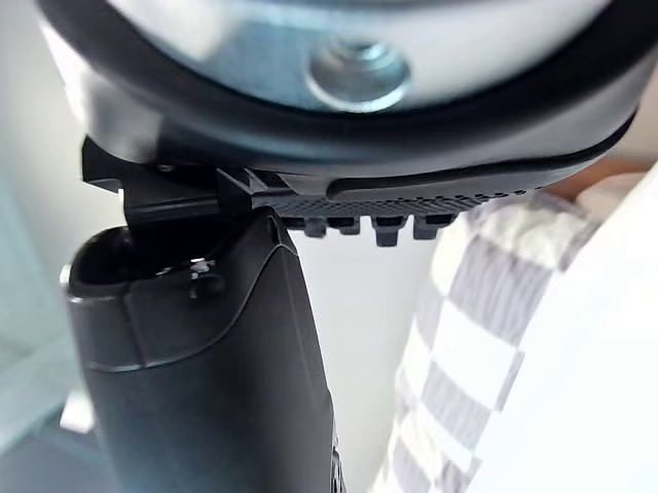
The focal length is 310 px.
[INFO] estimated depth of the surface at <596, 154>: 2.5 inches.
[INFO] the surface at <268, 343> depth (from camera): 2.5 inches.
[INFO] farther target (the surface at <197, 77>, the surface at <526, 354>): The surface at <526, 354>.
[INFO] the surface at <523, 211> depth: 18.5 inches.
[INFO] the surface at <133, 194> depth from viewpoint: 2.5 inches.
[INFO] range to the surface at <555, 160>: 2.6 inches.
